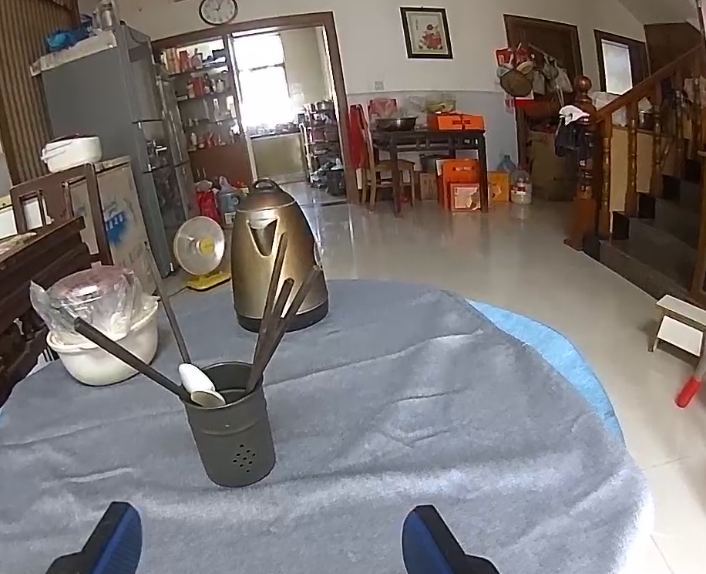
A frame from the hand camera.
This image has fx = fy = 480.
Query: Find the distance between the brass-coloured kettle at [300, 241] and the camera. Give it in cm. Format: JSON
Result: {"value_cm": 75.0}
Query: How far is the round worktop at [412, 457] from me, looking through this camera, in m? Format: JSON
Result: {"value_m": 0.461}
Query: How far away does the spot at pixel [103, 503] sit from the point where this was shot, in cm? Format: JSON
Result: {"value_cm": 40.0}
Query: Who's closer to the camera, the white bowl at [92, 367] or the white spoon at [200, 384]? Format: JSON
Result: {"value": "white spoon"}
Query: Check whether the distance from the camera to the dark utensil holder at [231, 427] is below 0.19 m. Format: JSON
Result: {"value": false}
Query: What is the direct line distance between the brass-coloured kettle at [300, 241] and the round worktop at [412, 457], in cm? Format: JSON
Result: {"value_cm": 40.6}
